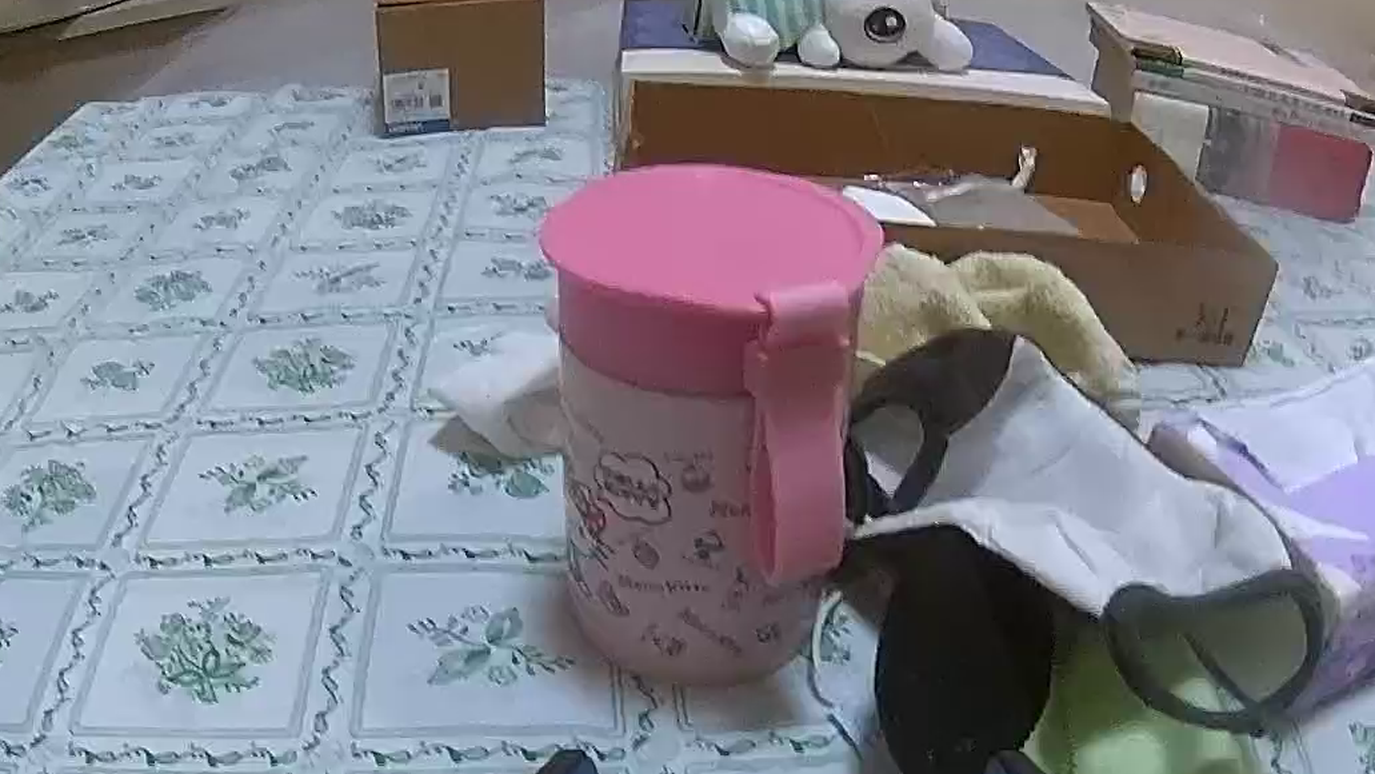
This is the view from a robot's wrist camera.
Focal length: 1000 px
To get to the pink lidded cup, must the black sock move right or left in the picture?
left
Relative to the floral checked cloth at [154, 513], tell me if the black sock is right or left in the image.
right
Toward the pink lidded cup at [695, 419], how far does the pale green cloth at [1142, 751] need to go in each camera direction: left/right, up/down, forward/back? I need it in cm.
left by 12.8 / up by 9.3 / back by 3.2
